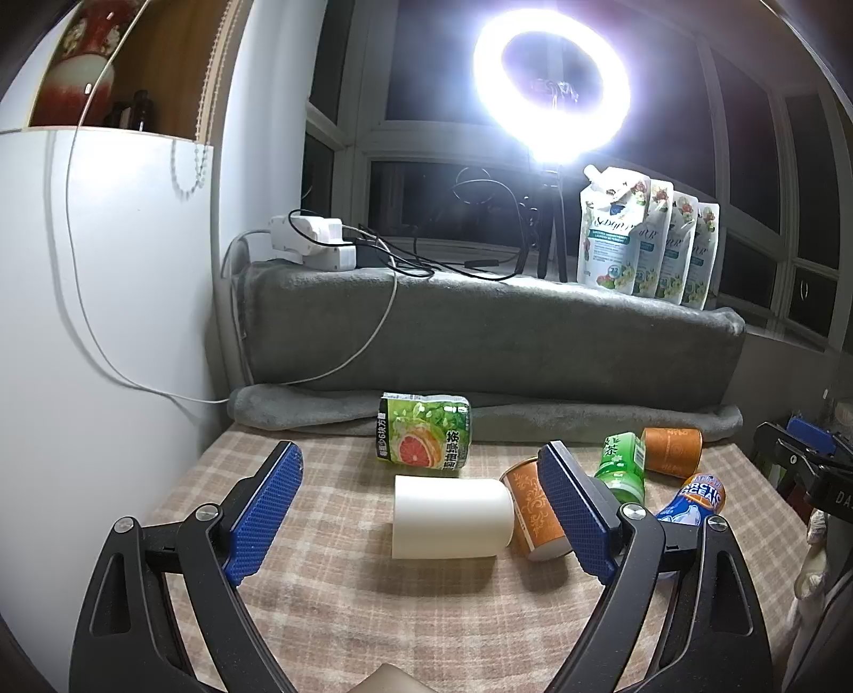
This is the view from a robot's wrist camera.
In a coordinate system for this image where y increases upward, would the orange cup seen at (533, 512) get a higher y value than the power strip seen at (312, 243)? No.
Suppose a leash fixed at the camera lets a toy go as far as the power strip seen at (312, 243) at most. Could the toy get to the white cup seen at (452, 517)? Yes.
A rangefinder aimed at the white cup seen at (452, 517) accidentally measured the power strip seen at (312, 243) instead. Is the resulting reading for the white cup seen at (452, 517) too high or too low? Too high.
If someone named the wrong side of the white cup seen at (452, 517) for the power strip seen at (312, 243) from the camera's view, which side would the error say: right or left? Right.
